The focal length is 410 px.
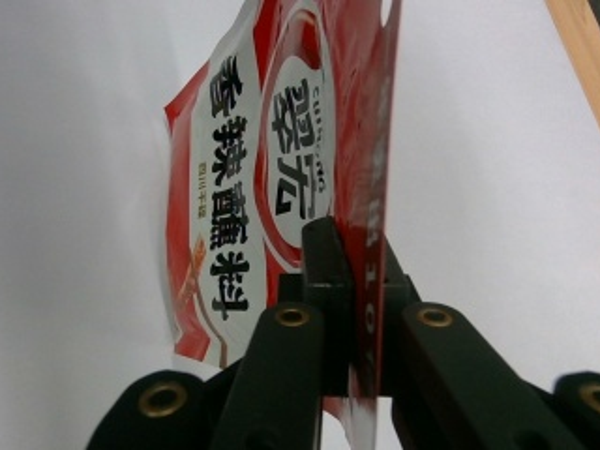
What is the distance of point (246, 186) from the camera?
0.17 m

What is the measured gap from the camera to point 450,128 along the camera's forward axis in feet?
1.07

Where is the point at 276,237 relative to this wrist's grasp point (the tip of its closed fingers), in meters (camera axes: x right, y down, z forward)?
(-0.018, -0.002, 0.033)

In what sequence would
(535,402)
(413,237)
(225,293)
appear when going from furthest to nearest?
1. (413,237)
2. (225,293)
3. (535,402)

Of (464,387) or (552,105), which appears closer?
(464,387)

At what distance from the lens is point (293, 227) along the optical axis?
0.431 ft

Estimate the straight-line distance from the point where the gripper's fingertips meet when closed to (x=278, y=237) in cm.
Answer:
3.6

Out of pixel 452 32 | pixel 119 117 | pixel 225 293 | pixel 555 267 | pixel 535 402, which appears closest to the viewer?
pixel 535 402

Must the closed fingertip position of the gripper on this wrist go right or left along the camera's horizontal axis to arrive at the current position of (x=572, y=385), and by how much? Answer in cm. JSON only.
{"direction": "right", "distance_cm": 2.9}

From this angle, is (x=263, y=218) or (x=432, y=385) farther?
(x=263, y=218)

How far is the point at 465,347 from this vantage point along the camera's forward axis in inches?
2.47

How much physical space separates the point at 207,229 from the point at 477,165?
23.3cm

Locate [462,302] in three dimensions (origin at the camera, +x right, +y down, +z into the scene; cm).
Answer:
(11.6, 5.6, 29.0)

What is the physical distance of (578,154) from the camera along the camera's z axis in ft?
1.15

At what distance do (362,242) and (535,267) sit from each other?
28.9 cm

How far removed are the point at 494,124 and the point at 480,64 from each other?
57mm

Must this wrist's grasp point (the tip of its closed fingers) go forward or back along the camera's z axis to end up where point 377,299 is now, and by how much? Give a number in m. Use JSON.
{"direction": "back", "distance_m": 0.040}

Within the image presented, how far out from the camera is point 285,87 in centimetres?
13.0

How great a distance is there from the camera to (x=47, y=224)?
242 millimetres

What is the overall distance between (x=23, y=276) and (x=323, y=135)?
215mm

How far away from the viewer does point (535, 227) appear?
0.32 m

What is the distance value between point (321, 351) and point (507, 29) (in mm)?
409

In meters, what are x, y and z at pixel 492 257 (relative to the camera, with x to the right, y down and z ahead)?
(0.145, 0.025, 0.305)

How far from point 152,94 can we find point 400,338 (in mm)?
261

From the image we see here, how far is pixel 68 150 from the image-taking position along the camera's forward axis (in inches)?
10.03

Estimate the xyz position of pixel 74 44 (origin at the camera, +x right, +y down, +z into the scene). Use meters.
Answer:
(-0.152, -0.122, 0.273)

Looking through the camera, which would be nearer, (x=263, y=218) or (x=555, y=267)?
(x=263, y=218)
